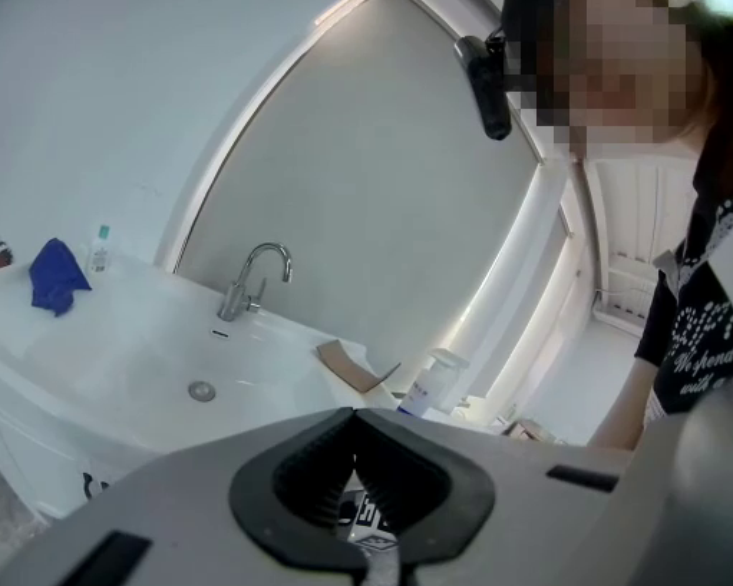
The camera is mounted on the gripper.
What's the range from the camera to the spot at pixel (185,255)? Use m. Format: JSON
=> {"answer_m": 0.631}
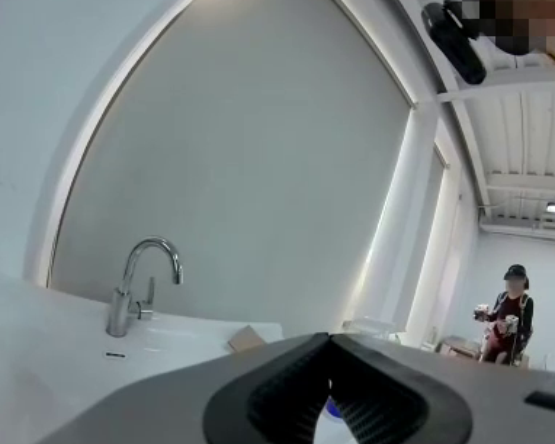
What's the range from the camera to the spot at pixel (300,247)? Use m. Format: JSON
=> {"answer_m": 1.066}
